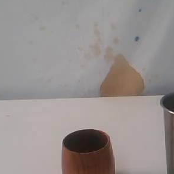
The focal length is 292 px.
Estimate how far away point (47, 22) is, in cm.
72.2
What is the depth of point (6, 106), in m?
0.763
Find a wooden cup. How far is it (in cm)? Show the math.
Location: (87, 157)
Endpoints: (61, 163), (112, 152)
Size in pixels = √((112 − 61)² + (163 − 152)²) = 52 px
Real size ≈ 7.3 cm
Depth = focal length × real size / size in pixels = 292 × 7.3 / 52 = 41.0 cm
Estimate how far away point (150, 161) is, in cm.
48.3
